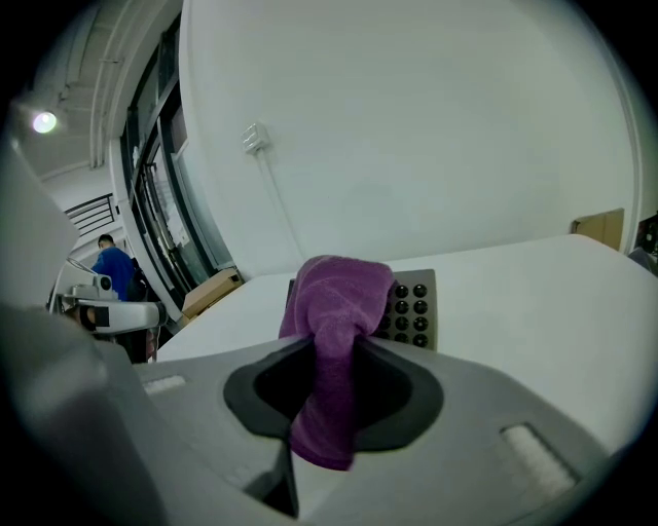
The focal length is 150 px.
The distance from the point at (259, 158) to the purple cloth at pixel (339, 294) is 588 mm.
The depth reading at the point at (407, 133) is 315 mm.
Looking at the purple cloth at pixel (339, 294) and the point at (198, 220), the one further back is the point at (198, 220).
